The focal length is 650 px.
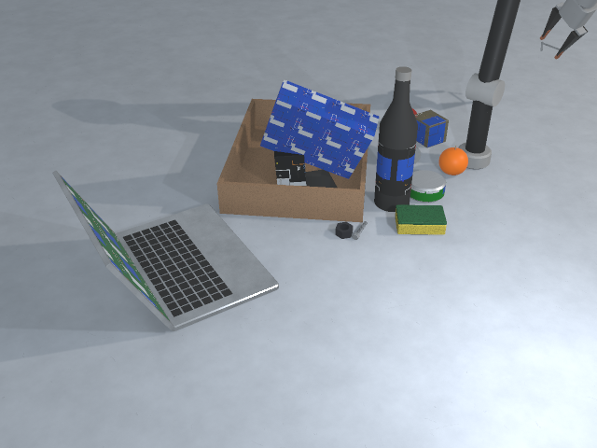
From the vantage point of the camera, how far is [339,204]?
4.351ft

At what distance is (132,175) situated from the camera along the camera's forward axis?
150.0 cm

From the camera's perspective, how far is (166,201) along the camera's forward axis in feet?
4.644

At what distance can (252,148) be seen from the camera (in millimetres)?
1591

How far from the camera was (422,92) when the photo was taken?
6.062ft

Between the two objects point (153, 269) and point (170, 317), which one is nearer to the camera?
point (170, 317)

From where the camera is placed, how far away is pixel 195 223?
1.327 m

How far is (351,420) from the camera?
0.950 meters

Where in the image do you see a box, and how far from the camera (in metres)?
(319, 129), 1.295 metres

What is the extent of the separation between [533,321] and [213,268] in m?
0.574

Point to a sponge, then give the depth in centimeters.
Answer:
(421, 219), 129.8 centimeters

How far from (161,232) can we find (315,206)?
0.314 meters

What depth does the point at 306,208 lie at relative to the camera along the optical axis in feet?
4.401

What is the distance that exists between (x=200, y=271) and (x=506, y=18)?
31.87 inches

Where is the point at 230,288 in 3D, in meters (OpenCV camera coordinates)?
(-0.121, 0.116, 1.166)

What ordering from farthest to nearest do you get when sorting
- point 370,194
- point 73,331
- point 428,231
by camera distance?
point 370,194, point 428,231, point 73,331

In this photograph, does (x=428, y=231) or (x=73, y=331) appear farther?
(x=428, y=231)

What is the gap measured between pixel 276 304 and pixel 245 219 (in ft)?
0.874

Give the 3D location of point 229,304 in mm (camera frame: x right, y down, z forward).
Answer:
(-121, 140, 1134)

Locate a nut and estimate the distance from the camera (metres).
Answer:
[343, 230], 1.296 metres

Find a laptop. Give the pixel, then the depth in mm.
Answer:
[177,262], 1227 mm
